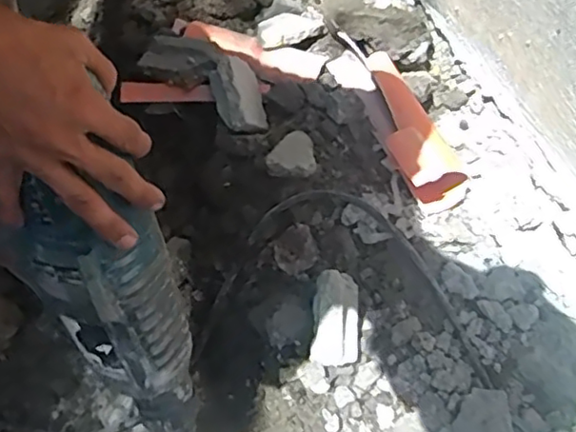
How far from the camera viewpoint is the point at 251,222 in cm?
69.6

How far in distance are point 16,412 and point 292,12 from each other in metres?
0.590

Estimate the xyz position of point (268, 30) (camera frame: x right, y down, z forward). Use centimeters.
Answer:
(-2.5, -23.2, 77.5)

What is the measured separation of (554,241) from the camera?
613mm

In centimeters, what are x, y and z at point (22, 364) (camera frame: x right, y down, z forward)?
(-30.1, 16.9, 71.2)

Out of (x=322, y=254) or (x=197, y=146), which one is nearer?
(x=322, y=254)

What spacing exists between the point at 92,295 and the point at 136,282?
0.030m

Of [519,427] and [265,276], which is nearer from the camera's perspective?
[519,427]

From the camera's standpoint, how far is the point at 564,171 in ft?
2.008

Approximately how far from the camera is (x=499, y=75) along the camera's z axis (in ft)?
2.218

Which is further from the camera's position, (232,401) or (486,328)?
(232,401)

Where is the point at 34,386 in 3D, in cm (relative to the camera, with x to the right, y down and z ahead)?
(-28.5, 19.2, 70.6)

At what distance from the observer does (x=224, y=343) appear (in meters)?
0.693

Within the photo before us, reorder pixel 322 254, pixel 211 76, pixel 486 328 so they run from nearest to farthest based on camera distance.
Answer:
1. pixel 486 328
2. pixel 322 254
3. pixel 211 76

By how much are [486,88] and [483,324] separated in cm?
28.3

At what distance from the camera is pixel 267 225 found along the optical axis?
685mm

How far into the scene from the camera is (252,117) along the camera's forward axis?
725 millimetres

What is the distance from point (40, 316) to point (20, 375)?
0.248 ft

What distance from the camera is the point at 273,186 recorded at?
70.0 centimetres

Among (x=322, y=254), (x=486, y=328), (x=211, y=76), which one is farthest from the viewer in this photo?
(x=211, y=76)

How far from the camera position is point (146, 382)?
0.483 meters

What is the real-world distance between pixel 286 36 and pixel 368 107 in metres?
0.148

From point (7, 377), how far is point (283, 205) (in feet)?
1.199
